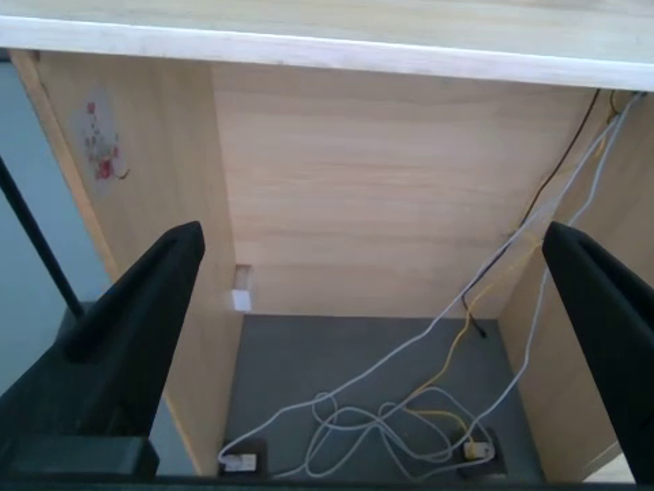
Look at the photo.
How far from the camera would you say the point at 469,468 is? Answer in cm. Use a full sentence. Seen from the camera, the point at 469,468 lies at a depth of 105.3 cm.
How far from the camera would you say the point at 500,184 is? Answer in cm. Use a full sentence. Seen from the camera, the point at 500,184 lies at a depth of 98.1 cm.
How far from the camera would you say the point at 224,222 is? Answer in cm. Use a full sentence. Seen from the camera, the point at 224,222 lies at a depth of 94.9 cm.
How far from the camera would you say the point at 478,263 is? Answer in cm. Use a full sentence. Seen from the camera, the point at 478,263 lies at a depth of 115.8 cm.
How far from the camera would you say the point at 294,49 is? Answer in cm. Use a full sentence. Seen from the camera, the point at 294,49 lies at a depth of 26.0 cm.
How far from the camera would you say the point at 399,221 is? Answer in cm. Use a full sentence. Seen from the camera, the point at 399,221 lies at a depth of 104.9 cm.
